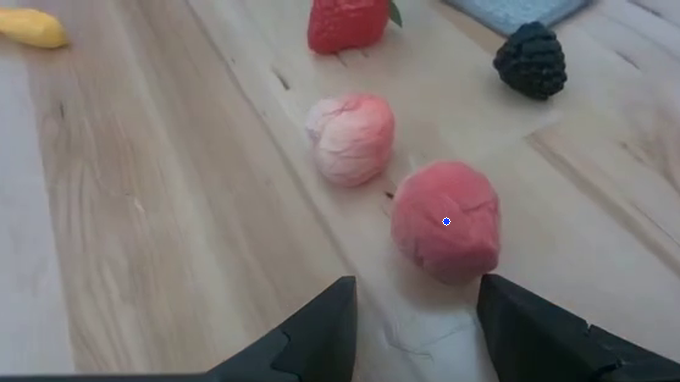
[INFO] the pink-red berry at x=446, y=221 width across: 2.8 cm
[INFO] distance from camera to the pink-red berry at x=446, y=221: 9.8 cm
